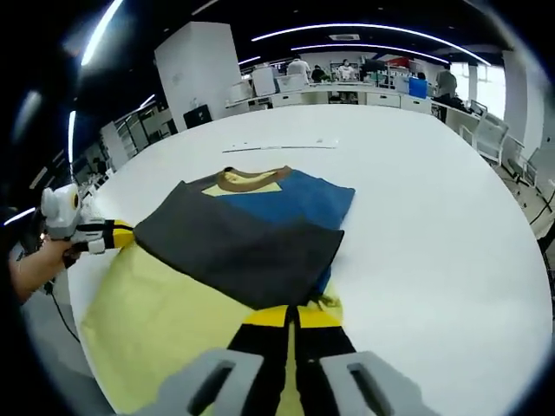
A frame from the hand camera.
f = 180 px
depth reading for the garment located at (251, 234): 19.7 cm
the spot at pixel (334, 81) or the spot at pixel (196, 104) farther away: the spot at pixel (334, 81)
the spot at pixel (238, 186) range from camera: 28.3 cm
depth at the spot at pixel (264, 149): 40.1 cm
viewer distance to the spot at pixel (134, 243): 23.4 cm
